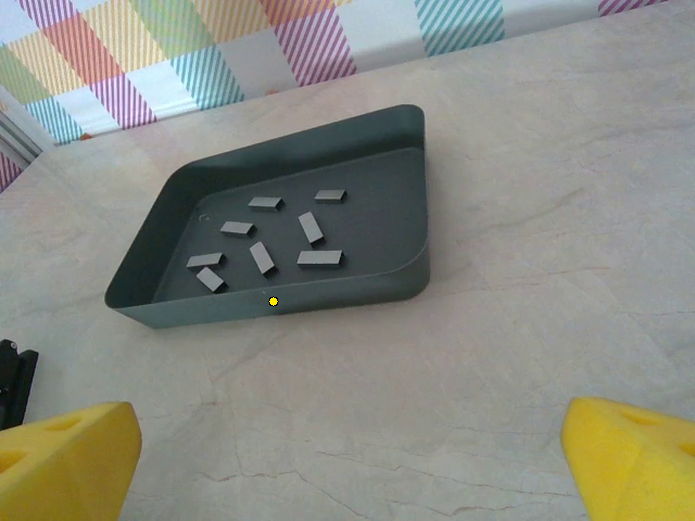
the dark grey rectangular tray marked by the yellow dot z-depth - 30.3 centimeters
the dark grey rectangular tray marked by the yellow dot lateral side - left
